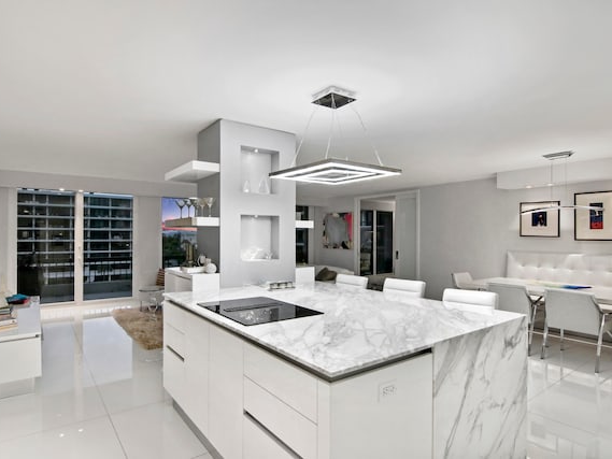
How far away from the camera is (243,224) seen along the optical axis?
11.8 ft

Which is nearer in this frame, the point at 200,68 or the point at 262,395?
the point at 262,395

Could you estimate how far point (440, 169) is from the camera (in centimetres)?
574

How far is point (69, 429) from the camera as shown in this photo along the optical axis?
2588 mm

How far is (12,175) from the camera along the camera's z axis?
579 cm

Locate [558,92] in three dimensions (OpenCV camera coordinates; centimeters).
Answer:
(185, -100, 274)

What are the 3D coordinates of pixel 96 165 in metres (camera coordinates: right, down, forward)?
(-3.21, -0.99, 5.45)

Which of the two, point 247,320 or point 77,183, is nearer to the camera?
point 247,320

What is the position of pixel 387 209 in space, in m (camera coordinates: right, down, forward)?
(2.11, -0.53, 9.52)

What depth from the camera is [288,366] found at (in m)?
1.52

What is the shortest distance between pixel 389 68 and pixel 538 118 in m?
1.84

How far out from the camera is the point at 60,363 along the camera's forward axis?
386cm

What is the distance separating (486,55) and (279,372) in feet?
6.86

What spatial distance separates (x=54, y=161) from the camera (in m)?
5.19

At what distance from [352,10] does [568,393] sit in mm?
3699

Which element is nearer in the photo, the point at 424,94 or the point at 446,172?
the point at 424,94

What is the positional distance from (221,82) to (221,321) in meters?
1.62

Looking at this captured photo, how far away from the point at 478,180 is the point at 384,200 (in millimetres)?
2842

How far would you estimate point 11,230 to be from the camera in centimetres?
604

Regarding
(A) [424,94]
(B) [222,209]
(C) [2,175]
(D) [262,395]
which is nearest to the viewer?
(D) [262,395]

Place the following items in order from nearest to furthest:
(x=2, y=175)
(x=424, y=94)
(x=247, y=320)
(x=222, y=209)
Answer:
(x=247, y=320) → (x=424, y=94) → (x=222, y=209) → (x=2, y=175)

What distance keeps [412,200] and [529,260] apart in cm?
265

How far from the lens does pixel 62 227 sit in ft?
21.6
